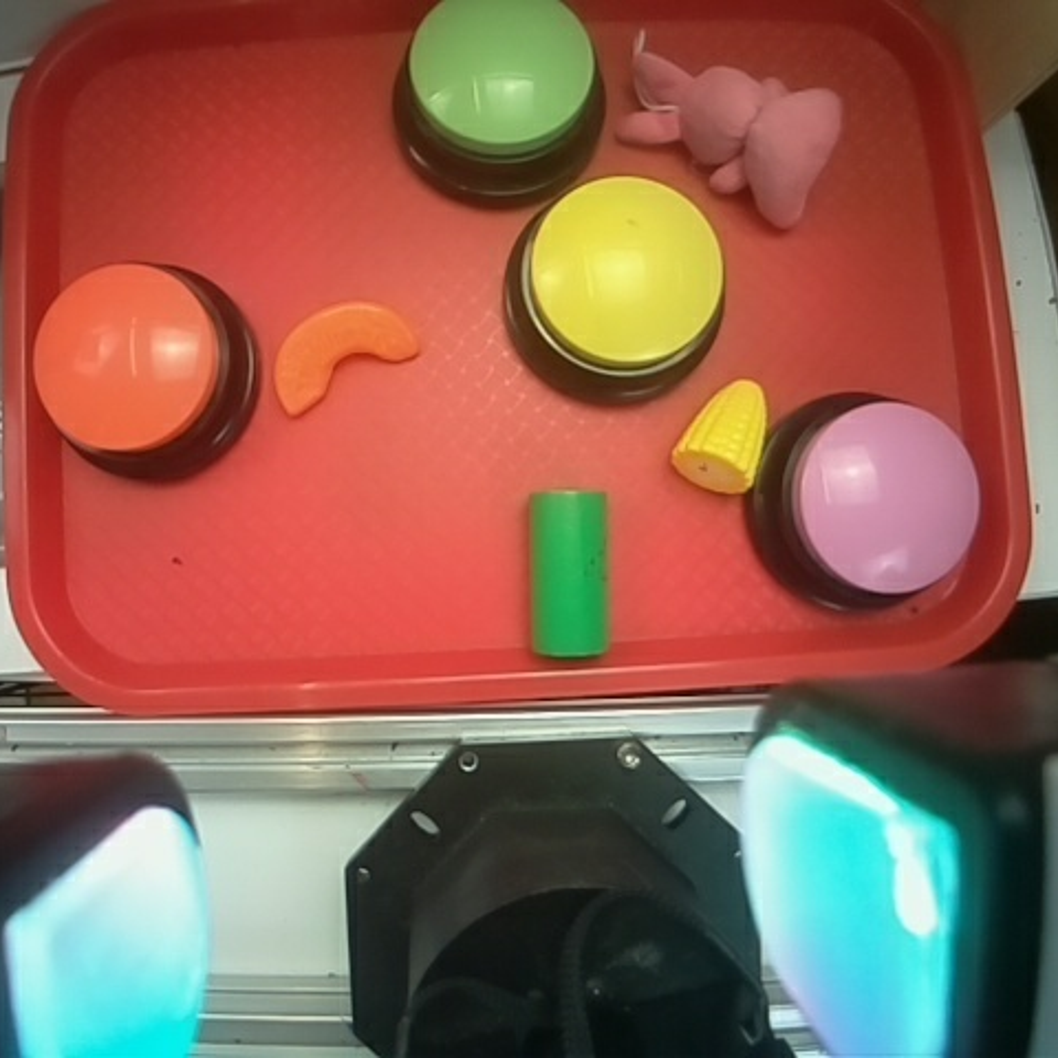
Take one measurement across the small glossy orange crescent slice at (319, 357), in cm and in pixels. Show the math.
Physical size ≈ 5.7 cm
Edges: (274, 381), (399, 317)
Apparent size = √((399 - 274)² + (381 - 317)²) = 140 px
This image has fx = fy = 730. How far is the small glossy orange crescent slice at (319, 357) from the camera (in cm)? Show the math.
Distance from the camera = focal length × physical size / apparent size = 730 × 5.7 / 140 = 29.7 cm
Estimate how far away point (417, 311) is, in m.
0.300
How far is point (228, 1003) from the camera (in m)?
0.280
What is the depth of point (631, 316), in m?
0.265
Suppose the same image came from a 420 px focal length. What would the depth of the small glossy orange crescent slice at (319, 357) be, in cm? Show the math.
Distance from the camera = focal length × physical size / apparent size = 420 × 5.7 / 140 = 17.1 cm
